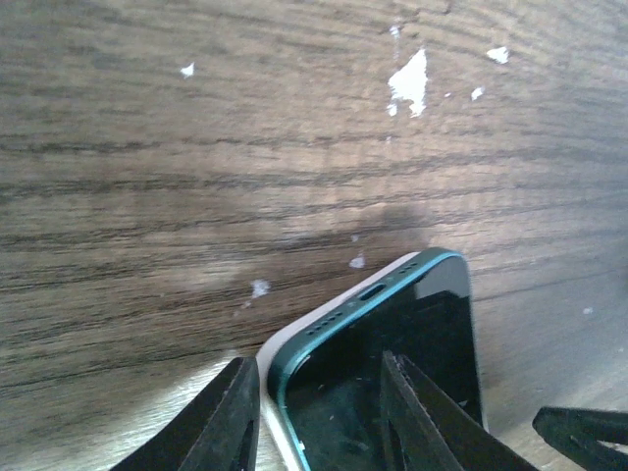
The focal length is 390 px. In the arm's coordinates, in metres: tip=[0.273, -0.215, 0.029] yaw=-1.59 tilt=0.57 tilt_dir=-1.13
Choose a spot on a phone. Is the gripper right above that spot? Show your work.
Phone: pixel (319, 365)
Where the gripper would land: (311, 370)
Error right in the image ≈ 0.003 m
Error up in the image ≈ 0.001 m
Image right, in the arm's axes = (cos(yaw), sin(yaw)) = (cos(-1.59), sin(-1.59)) = (-0.019, -1.000)
Image up, in the arm's axes = (-sin(yaw), cos(yaw)) = (1.000, -0.019)
Move = error right × image right + error up × image up = 0.003 × (-0.019, -1.000) + 0.001 × (1.000, -0.019) = (0.001, -0.003) m
Goal = tip + move = (0.273, -0.215) + (0.001, -0.003) = (0.274, -0.218) m
Length of the move = √(0.001² + (-0.003)²) = 0.003 m
Lined up (within 0.02 m)? 0.003 < 0.02, so yes
